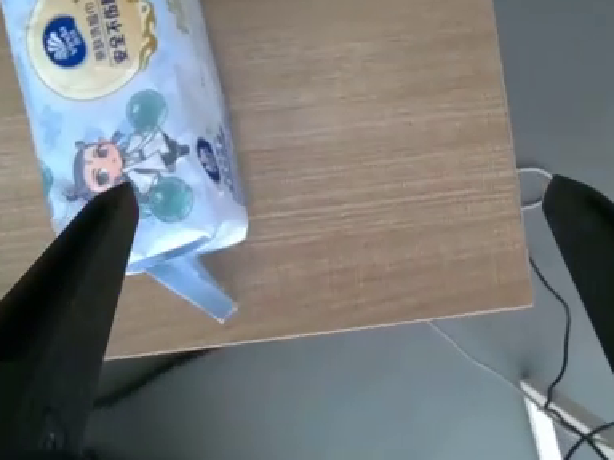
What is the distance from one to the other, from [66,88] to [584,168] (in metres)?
1.055

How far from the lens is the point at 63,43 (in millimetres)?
228

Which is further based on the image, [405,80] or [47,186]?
[405,80]

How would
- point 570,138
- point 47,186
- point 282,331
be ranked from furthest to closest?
point 570,138 > point 282,331 > point 47,186

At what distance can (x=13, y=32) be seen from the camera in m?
0.233

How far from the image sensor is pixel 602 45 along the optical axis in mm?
1054

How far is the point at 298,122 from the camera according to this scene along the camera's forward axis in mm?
321

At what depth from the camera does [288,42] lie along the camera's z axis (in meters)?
0.320

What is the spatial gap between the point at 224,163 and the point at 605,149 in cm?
102.4

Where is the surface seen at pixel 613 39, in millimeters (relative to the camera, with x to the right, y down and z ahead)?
(619, -387, 1054)

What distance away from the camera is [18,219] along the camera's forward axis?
0.327 m

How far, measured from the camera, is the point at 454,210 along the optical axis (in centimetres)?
33.0

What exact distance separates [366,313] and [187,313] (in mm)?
110

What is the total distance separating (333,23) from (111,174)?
175 mm

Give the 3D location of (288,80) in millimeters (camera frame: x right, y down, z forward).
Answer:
(-12, -93, 320)

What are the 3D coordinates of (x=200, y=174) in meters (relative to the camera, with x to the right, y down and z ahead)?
(-0.047, -0.025, 0.229)

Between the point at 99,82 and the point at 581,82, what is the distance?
3.510 ft

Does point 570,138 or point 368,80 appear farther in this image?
point 570,138

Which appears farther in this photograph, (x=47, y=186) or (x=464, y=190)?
(x=464, y=190)

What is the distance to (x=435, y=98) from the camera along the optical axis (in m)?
0.329

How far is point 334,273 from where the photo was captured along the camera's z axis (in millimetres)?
324

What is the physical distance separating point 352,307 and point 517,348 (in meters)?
0.913

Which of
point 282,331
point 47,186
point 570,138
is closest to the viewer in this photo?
point 47,186
